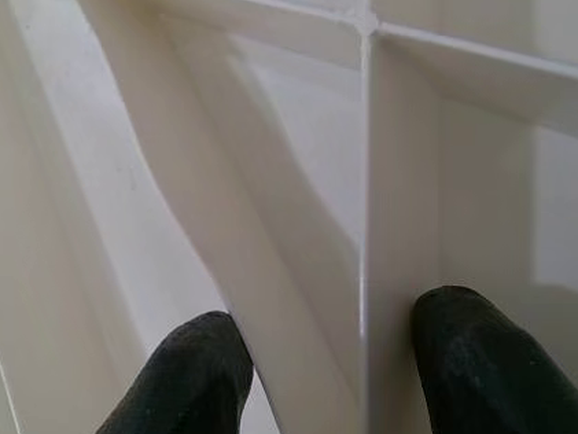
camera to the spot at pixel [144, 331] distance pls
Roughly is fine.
17 centimeters
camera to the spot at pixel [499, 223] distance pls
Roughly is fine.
11 centimeters
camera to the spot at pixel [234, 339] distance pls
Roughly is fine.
9 centimeters
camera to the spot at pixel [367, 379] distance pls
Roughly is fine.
9 centimeters
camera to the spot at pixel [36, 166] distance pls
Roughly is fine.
20 centimeters
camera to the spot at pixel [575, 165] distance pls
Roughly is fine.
10 centimeters
